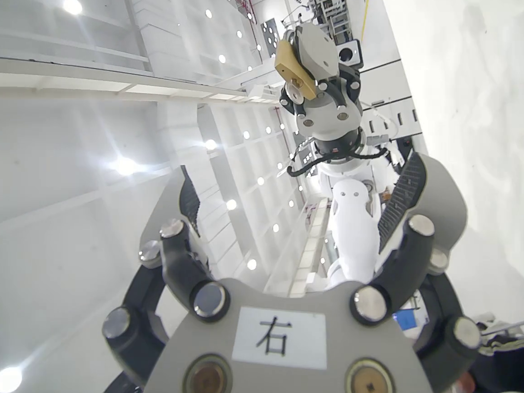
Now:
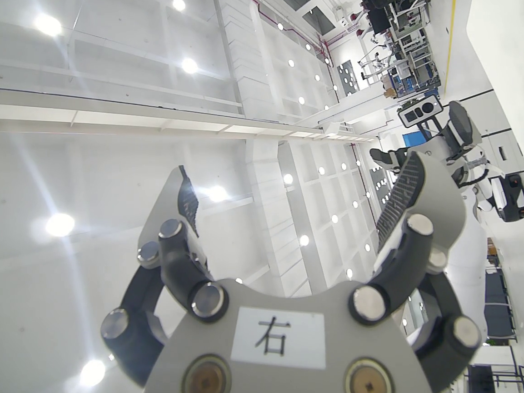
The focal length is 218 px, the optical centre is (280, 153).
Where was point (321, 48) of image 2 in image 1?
[244, 0]
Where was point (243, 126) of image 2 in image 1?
[152, 86]
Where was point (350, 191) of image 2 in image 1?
[275, 154]
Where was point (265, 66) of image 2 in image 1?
[177, 13]
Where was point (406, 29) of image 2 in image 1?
out of view
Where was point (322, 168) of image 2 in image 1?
[247, 132]
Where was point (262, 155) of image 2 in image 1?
[178, 120]
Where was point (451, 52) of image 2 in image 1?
[365, 21]
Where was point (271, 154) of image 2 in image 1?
[189, 118]
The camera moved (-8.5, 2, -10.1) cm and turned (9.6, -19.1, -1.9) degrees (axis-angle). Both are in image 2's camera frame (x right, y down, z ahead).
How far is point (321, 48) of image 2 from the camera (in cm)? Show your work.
In image 1: (244, 0)
Lens distortion: small
Corrected for the turn = (244, 0) rotated by (-9.6, 19.1, 1.9) degrees = (322, 49)
Shift in x = 322 − 321 = 1 px, too small to triangulate
Estimated depth ≈ 731.9 cm
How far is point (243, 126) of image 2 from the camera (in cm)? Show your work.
In image 1: (152, 86)
Lens distortion: too large to triangulate
Estimated depth ≈ 403.2 cm
